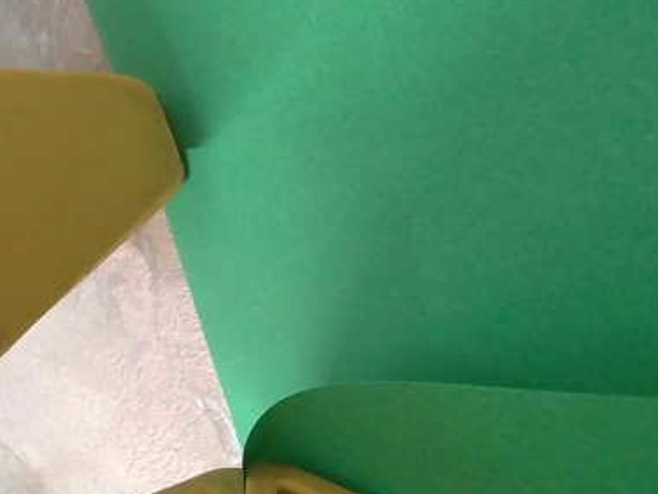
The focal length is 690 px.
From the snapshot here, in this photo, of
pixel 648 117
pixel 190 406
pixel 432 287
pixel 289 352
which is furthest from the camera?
pixel 190 406

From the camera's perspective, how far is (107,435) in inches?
6.26

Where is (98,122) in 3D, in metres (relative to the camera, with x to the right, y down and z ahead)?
(-0.029, -0.015, 0.082)

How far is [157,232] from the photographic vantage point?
0.114 metres

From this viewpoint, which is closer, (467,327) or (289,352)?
(467,327)

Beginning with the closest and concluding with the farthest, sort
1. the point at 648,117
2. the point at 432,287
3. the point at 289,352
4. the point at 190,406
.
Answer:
the point at 648,117 → the point at 432,287 → the point at 289,352 → the point at 190,406

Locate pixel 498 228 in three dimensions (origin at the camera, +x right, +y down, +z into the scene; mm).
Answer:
(17, -2, 70)

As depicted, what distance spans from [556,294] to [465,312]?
1.1cm

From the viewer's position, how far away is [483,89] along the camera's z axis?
0.066 meters

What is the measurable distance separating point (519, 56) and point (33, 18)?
9.1cm

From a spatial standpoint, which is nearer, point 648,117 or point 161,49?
point 648,117

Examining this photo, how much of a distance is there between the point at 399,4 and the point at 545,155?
21 mm

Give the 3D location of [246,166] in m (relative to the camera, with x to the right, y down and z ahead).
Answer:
(-0.011, -0.011, 0.092)

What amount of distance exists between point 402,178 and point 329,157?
10 mm

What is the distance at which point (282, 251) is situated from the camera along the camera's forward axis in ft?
0.306

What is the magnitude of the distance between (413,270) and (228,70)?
0.035 meters

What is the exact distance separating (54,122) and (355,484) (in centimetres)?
5.5

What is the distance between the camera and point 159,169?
8.9cm

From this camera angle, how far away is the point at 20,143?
7.3cm

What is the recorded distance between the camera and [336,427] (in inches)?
3.20

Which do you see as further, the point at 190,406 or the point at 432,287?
the point at 190,406

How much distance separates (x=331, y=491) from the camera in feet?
0.271

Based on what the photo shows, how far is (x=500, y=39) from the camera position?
0.063 m
